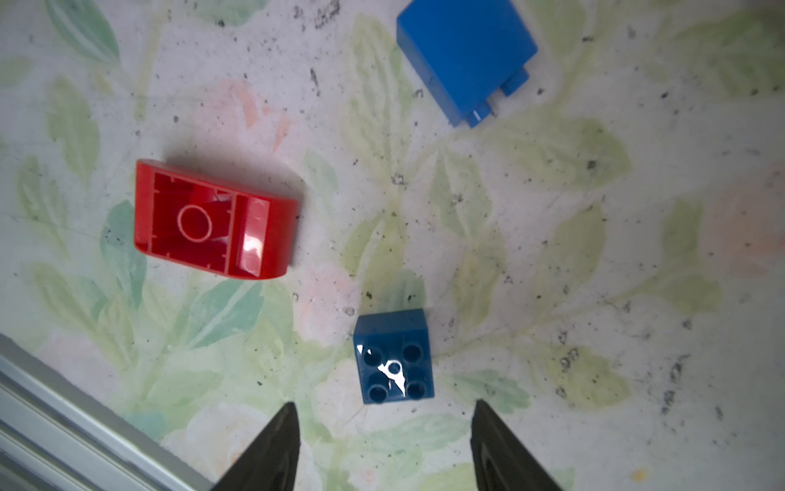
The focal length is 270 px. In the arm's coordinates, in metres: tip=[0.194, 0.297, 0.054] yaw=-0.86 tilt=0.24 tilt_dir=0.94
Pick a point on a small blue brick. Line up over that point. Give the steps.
Small blue brick: pixel (394, 357)
Going straight down, the gripper lands at: (390, 365)
Offset right in the picture ~ 0.002 m
Offset up in the picture ~ 0.004 m
Picture right, in the arm's axes = (cos(yaw), sin(yaw)) = (cos(-0.86), sin(-0.86)) = (0.652, -0.758)
Picture up, in the arm's axes = (-sin(yaw), cos(yaw)) = (0.758, 0.652)
Move = offset right * picture right + offset up * picture up = 0.002 * (0.652, -0.758) + 0.004 * (0.758, 0.652) = (0.004, 0.001) m
New position = tip + move = (0.194, 0.297) + (0.004, 0.001) = (0.198, 0.298) m
Length of the move = sqrt(0.004**2 + 0.001**2) = 0.004 m
Lined up before moving (within 0.02 m)? 0.004 < 0.02, so yes
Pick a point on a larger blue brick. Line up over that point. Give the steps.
Larger blue brick: pixel (465, 56)
Going straight down, the gripper lands at: (390, 365)
Offset right in the picture ~ 0.025 m
Offset up in the picture ~ 0.110 m
Picture right, in the arm's axes = (cos(yaw), sin(yaw)) = (cos(-0.86), sin(-0.86)) = (0.652, -0.758)
Picture up, in the arm's axes = (-sin(yaw), cos(yaw)) = (0.758, 0.652)
Move = offset right * picture right + offset up * picture up = 0.025 * (0.652, -0.758) + 0.110 * (0.758, 0.652) = (0.100, 0.053) m
New position = tip + move = (0.194, 0.297) + (0.100, 0.053) = (0.294, 0.350) m
Length of the move = sqrt(0.100**2 + 0.053**2) = 0.113 m
Lined up before moving (within 0.02 m)? 0.113 >= 0.02, so no
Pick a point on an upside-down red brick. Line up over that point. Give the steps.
Upside-down red brick: pixel (214, 220)
Going straight down, the gripper lands at: (390, 365)
Offset right in the picture ~ -0.074 m
Offset up in the picture ~ 0.058 m
Picture right, in the arm's axes = (cos(yaw), sin(yaw)) = (cos(-0.86), sin(-0.86)) = (0.652, -0.758)
Picture up, in the arm's axes = (-sin(yaw), cos(yaw)) = (0.758, 0.652)
Move = offset right * picture right + offset up * picture up = -0.074 * (0.652, -0.758) + 0.058 * (0.758, 0.652) = (-0.004, 0.094) m
New position = tip + move = (0.194, 0.297) + (-0.004, 0.094) = (0.190, 0.391) m
Length of the move = sqrt((-0.004)**2 + 0.094**2) = 0.094 m
Lined up before moving (within 0.02 m)? 0.094 >= 0.02, so no
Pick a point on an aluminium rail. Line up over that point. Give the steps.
Aluminium rail: pixel (64, 424)
Going straight down, the gripper lands at: (390, 365)
Offset right in the picture ~ -0.194 m
Offset up in the picture ~ -0.058 m
Picture right, in the arm's axes = (cos(yaw), sin(yaw)) = (cos(-0.86), sin(-0.86)) = (0.652, -0.758)
Picture up, in the arm's axes = (-sin(yaw), cos(yaw)) = (0.758, 0.652)
Move = offset right * picture right + offset up * picture up = -0.194 * (0.652, -0.758) + (-0.058) * (0.758, 0.652) = (-0.170, 0.109) m
New position = tip + move = (0.194, 0.297) + (-0.170, 0.109) = (0.024, 0.406) m
Length of the move = sqrt((-0.170)**2 + 0.109**2) = 0.202 m
Lined up before moving (within 0.02 m)? 0.202 >= 0.02, so no
